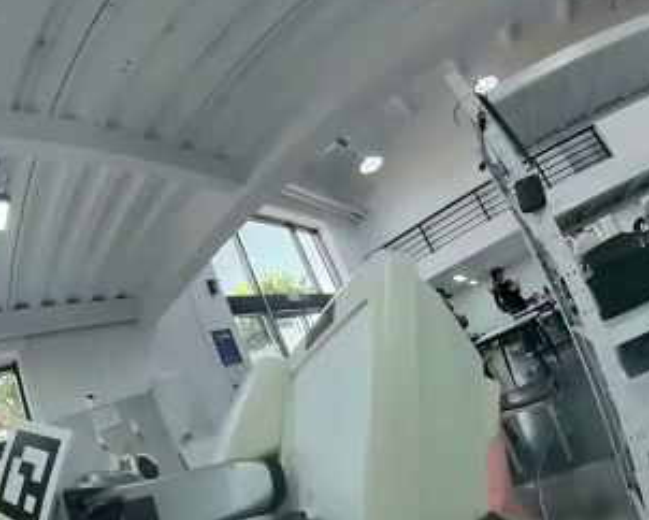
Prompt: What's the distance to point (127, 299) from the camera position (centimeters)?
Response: 317.4 cm

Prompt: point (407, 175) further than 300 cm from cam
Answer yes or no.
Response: Yes

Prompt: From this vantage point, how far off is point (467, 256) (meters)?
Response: 6.925 m

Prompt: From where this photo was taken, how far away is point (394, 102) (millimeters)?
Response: 6925 mm

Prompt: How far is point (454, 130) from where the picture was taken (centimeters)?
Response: 704.3 cm

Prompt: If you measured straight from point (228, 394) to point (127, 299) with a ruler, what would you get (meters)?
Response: 1.465 m

